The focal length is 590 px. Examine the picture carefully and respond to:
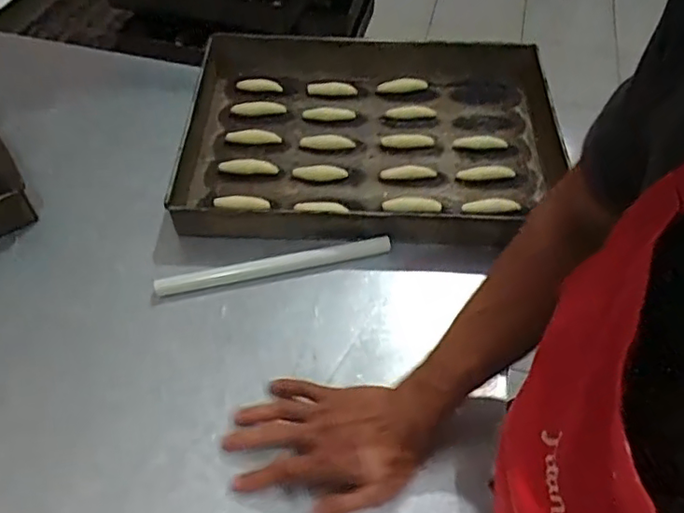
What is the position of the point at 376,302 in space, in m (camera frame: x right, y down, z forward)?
(0.040, 0.054, 0.689)

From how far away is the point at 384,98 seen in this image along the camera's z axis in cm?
90.6

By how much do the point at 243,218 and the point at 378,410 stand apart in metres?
0.292

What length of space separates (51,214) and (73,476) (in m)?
0.342

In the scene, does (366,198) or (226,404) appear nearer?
(226,404)

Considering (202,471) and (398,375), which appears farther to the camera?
(398,375)

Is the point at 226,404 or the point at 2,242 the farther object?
the point at 2,242

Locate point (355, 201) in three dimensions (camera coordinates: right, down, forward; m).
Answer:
(0.018, -0.071, 0.769)

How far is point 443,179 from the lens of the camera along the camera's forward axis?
82.3cm

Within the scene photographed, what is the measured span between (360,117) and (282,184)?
17.7 cm

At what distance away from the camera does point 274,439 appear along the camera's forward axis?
1.861 ft

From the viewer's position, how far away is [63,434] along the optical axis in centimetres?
60.7

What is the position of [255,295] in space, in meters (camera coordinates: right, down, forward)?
(-0.101, 0.045, 0.686)

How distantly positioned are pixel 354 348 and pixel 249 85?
0.469 m

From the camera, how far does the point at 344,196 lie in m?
0.765

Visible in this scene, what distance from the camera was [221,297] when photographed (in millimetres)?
686

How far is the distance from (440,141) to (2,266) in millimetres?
600

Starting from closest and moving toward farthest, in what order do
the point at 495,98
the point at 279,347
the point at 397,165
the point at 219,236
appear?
the point at 279,347 → the point at 219,236 → the point at 397,165 → the point at 495,98

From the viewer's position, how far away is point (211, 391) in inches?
24.66

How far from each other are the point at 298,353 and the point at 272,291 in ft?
0.273

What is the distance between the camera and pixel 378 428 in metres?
0.539

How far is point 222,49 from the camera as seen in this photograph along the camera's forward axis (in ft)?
2.867

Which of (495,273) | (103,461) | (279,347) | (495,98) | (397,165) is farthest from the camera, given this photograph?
(495,98)
